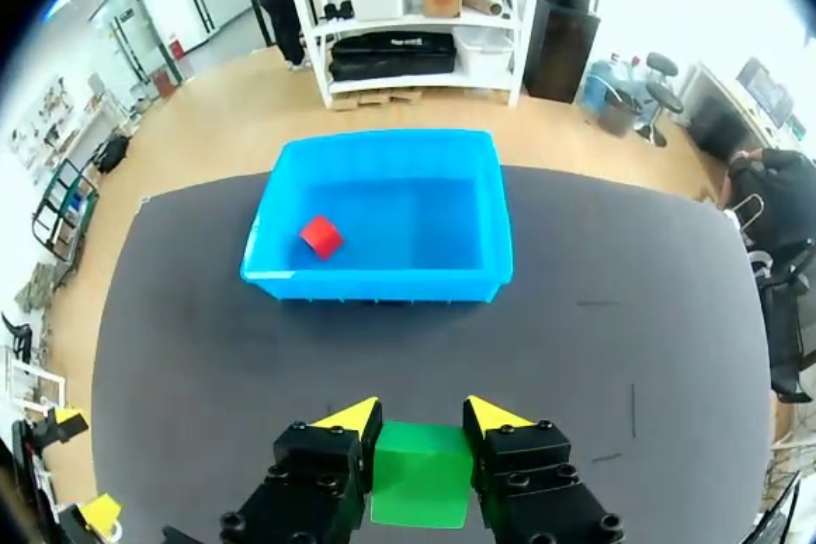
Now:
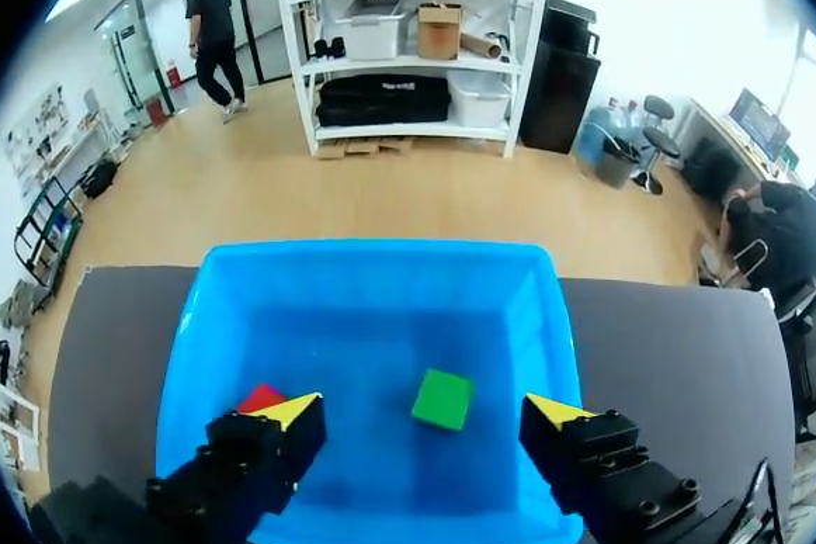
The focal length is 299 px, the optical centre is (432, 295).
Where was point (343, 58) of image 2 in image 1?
[352, 19]
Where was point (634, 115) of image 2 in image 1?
[636, 70]
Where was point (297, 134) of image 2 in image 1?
[310, 90]
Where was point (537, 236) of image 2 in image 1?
hidden
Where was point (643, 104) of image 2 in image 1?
[646, 61]
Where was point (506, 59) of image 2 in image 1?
[507, 16]
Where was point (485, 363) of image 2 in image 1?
[462, 210]
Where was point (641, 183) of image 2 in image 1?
[644, 135]
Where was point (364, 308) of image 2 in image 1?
[385, 180]
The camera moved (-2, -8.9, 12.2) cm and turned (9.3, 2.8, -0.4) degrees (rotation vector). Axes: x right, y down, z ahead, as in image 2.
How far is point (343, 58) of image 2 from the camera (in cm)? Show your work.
In image 1: (352, 19)
Lens distortion: too large to triangulate
Estimated depth ≈ 104.1 cm
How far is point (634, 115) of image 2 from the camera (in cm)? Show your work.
In image 1: (636, 70)
Lens distortion: too large to triangulate
Estimated depth ≈ 133.5 cm
